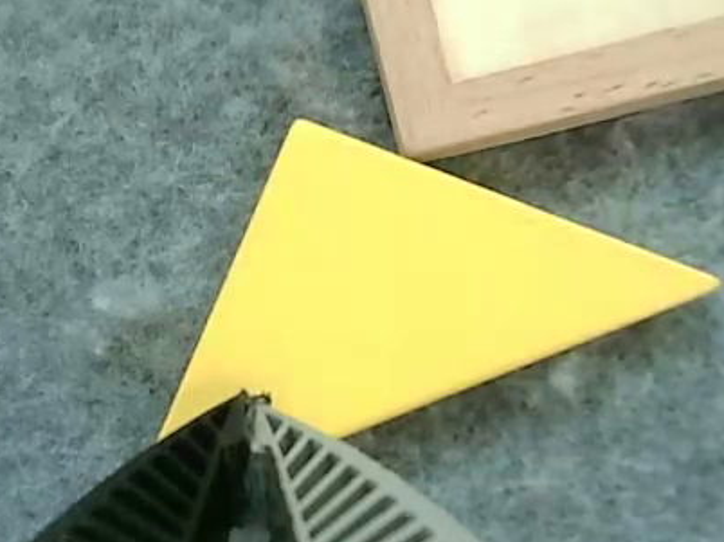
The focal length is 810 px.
The range from the camera to the flat yellow triangle near (420, 303) is 12 centimetres.
The range from the camera to the point at (299, 451) is 11 centimetres.
The range from the camera to the point at (651, 424) is 13 centimetres.
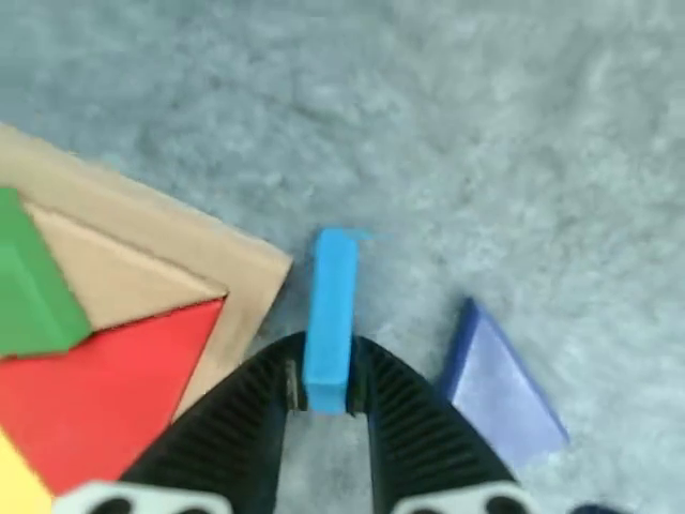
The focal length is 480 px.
The range from the camera to the tray near (183, 227) is 10 centimetres.
The range from the camera to the point at (642, 79) is 10 centimetres.
The range from the camera to the point at (402, 295) is 12 centimetres.
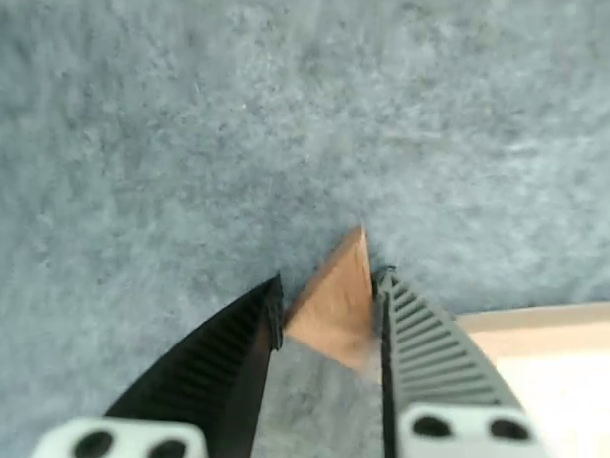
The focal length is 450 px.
The range from the camera to the point at (69, 176) is 10 centimetres.
The range from the camera to the point at (177, 262) is 11 centimetres.
The range from the camera to the point at (143, 167) is 10 centimetres.
